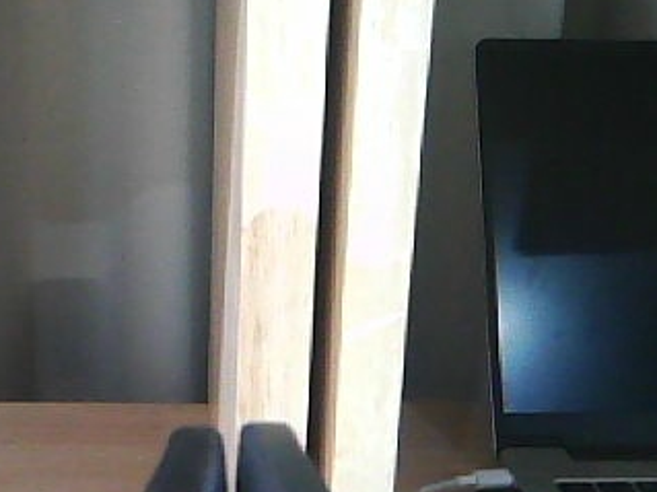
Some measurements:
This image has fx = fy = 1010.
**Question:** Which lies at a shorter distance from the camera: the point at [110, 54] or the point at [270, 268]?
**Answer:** Of the point at [110, 54] and the point at [270, 268], the one in front from the camera's view is the point at [270, 268].

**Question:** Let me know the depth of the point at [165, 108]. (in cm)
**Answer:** The point at [165, 108] is at a depth of 60.0 cm.

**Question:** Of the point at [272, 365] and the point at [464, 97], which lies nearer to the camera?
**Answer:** Out of the point at [272, 365] and the point at [464, 97], closest to the camera is the point at [272, 365].

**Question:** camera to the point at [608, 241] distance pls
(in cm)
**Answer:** Measured from the camera, the point at [608, 241] is 53.8 cm away.

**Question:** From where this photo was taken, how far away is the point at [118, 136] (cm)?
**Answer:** The point at [118, 136] lies at roughly 60.3 cm from the camera.

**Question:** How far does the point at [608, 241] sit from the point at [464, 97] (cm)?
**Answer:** A straight line from the point at [464, 97] to the point at [608, 241] would be 12.9 cm long.

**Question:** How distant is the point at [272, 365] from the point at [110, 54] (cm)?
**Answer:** The distance separating the point at [110, 54] and the point at [272, 365] is roughly 37.7 cm.

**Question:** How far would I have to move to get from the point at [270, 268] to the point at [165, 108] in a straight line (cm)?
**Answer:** The straight-line distance between the point at [270, 268] and the point at [165, 108] is 37.1 cm.

